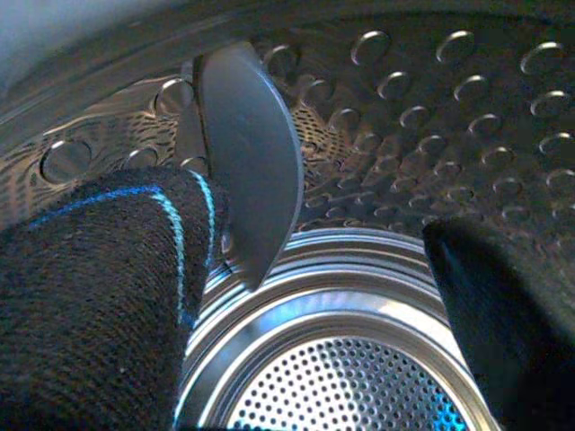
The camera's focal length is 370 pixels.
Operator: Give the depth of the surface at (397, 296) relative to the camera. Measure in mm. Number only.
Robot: 507
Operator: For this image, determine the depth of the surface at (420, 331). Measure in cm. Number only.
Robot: 49.4
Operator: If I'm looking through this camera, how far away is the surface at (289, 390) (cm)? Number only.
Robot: 48.2
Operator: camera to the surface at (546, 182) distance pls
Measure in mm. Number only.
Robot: 316
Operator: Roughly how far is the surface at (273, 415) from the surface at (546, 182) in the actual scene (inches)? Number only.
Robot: 16.1
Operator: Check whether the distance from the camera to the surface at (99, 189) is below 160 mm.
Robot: Yes
